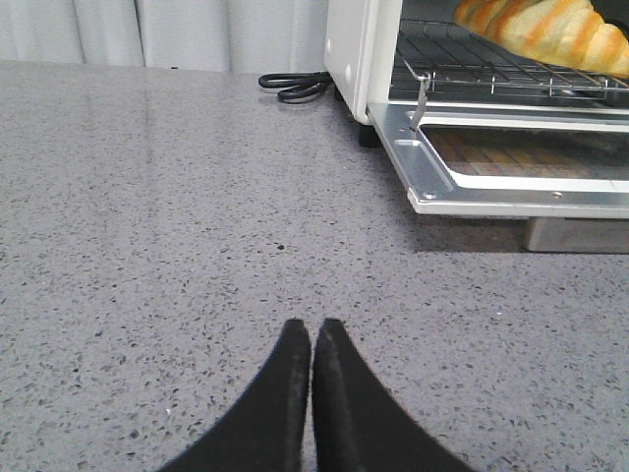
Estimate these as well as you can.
Input: What is the separation between the fingertips and the bread?
A. 0.361 meters
B. 0.664 meters
Output: A
